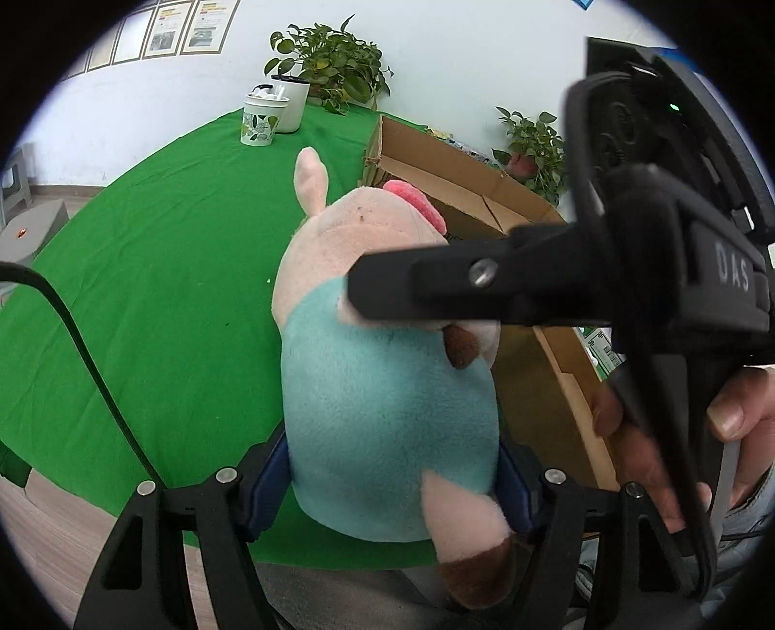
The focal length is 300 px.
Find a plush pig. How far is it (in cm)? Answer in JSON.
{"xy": [391, 412], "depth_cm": 7.9}
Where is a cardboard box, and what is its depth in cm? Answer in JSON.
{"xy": [547, 381], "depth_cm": 18.4}
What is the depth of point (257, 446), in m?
0.086
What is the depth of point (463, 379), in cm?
8.7
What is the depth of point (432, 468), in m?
0.078
